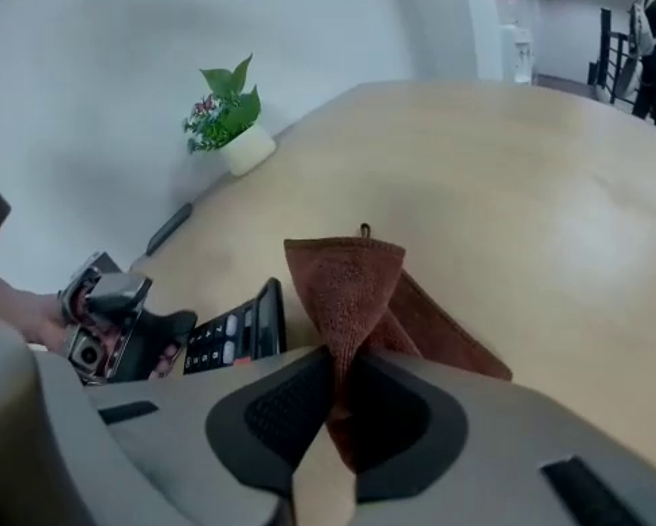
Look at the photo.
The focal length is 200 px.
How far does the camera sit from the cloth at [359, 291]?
4.0 inches
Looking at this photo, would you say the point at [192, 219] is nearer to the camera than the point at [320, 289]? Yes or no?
No
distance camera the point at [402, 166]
8.5 inches
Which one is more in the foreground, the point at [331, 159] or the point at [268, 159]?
The point at [331, 159]
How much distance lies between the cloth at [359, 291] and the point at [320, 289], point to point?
0.8 inches
